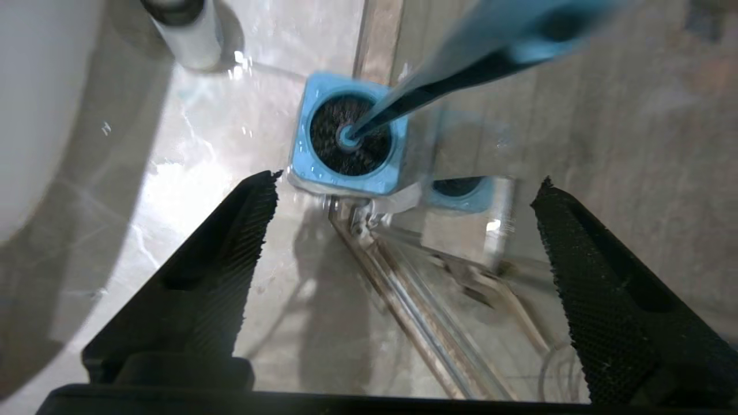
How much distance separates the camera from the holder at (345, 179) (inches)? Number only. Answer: 13.2
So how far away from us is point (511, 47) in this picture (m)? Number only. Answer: 0.102
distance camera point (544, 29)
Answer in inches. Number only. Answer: 3.7
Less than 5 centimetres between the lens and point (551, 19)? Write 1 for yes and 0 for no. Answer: 0
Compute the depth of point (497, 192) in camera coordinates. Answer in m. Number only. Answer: 0.209
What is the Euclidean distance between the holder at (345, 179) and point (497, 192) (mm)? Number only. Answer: 157
